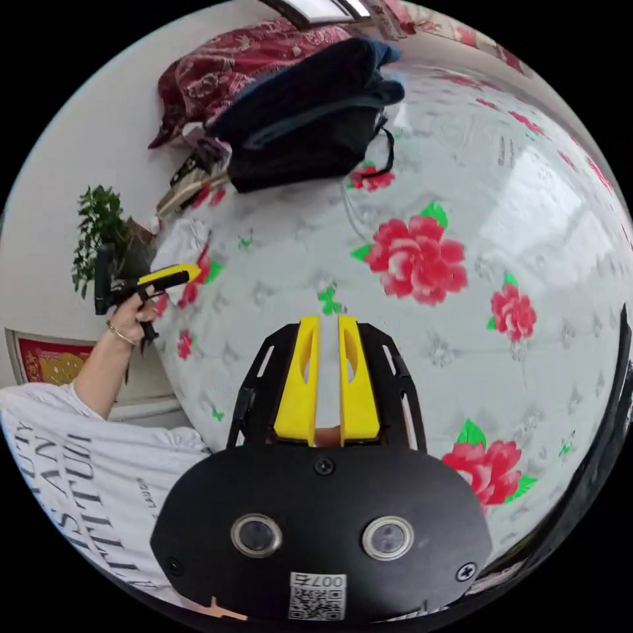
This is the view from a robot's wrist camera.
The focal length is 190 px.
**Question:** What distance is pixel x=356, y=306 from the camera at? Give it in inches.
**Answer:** About 10.0 inches

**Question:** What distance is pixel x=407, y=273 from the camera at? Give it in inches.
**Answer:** About 9.1 inches

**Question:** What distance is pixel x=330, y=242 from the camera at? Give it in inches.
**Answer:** About 11.3 inches

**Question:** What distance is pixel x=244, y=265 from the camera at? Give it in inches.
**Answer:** About 14.2 inches

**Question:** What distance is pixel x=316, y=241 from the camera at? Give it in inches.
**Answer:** About 11.7 inches

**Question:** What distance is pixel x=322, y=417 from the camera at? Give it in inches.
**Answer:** About 9.9 inches

